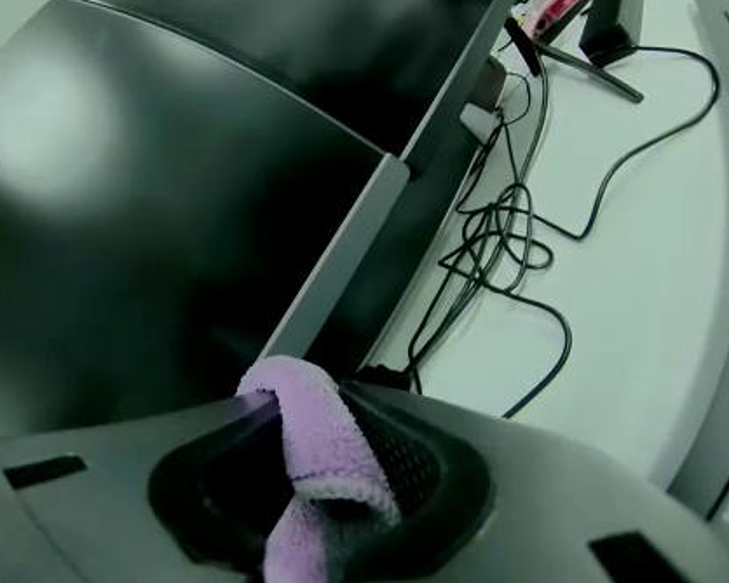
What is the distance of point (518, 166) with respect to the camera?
228 millimetres

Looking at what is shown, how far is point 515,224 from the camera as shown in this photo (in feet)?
0.69

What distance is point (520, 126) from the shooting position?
0.788 ft

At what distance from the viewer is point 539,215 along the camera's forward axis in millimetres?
189

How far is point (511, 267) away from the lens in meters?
0.20

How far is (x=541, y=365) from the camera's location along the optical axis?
148 mm

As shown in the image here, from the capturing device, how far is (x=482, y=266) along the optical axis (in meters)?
0.23

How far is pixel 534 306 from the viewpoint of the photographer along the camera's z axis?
16.6cm
